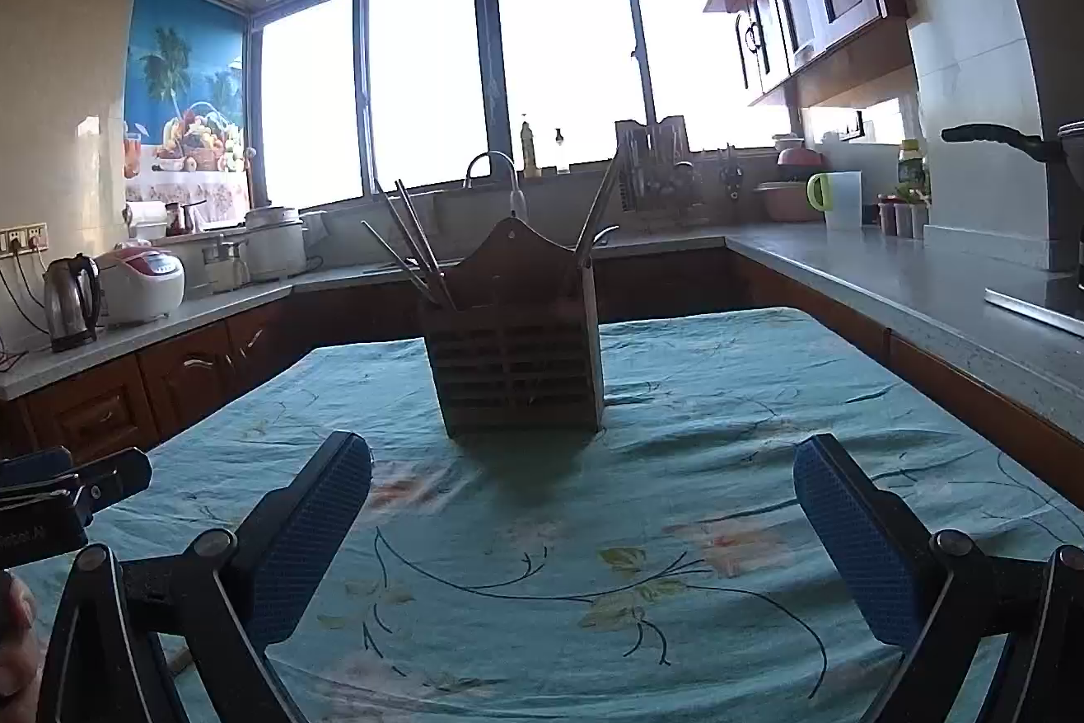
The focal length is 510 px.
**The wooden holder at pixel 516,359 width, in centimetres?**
13.8cm

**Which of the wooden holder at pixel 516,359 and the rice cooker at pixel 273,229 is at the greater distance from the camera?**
the rice cooker

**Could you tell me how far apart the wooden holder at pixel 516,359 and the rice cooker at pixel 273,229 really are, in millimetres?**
1664mm

